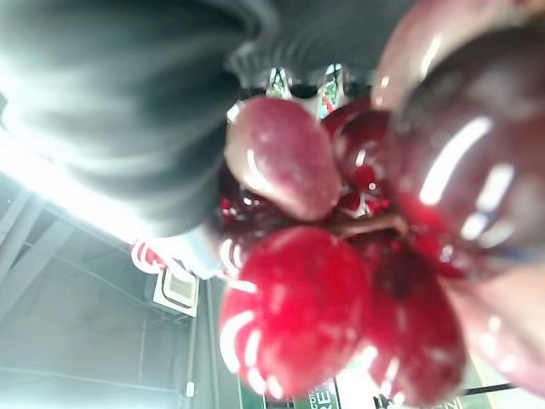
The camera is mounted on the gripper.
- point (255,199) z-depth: 8.3 centimeters
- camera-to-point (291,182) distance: 6.8 centimeters
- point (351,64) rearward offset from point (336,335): 2.1 centimeters
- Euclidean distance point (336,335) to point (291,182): 3.7 centimeters
